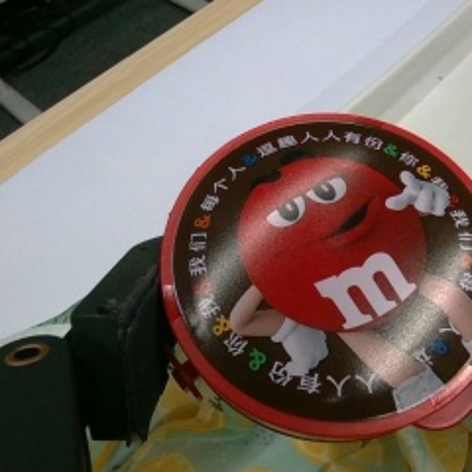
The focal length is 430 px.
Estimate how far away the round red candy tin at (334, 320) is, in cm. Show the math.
Actual size ≈ 5.6 cm
Endpoints: (334, 115), (334, 439)
Size in pixels = 439 − 115 = 324 px
Depth = focal length × actual size ÷ size in pixels = 430 × 5.6 ÷ 324 = 7.4 cm
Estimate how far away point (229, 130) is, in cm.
33.9
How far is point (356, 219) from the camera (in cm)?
7.1
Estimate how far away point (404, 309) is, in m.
0.07
